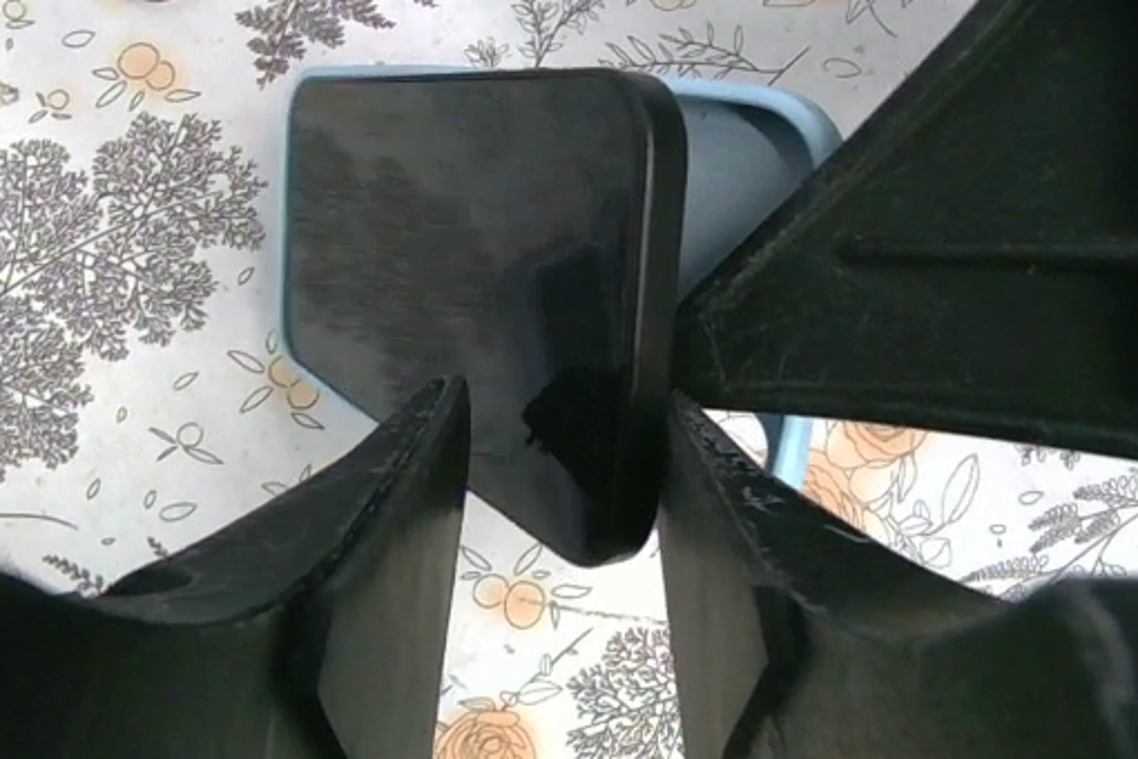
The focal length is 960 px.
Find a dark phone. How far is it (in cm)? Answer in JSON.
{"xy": [485, 181], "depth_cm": 15.4}
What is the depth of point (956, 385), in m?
0.128
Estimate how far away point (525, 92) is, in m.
0.145
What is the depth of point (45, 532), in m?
0.258
